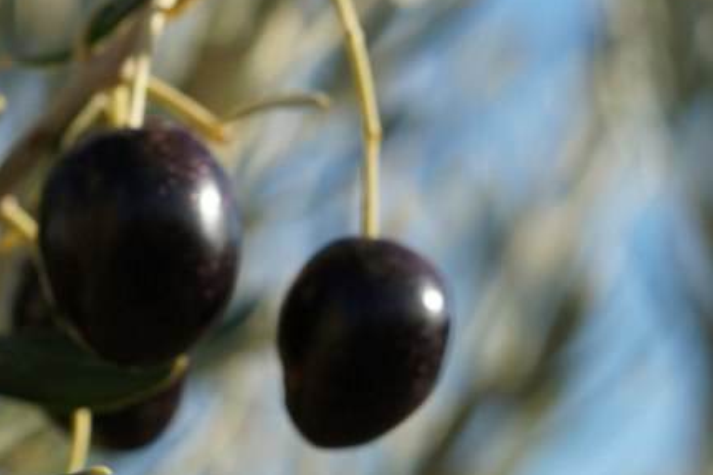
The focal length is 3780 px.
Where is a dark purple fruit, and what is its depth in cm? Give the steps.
Location: (138, 242)
Opposite edges: (133, 128), (146, 366)
Size in pixels = sqrt((146 - 133)^2 + (366 - 128)^2) = 238 px
Physical size: about 2.1 cm
Depth = focal length * physical size / size in pixels = 3780 * 2.1 / 238 = 33.4 cm
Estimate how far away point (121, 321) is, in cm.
32.5
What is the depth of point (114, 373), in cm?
32.4
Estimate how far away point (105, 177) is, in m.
0.328
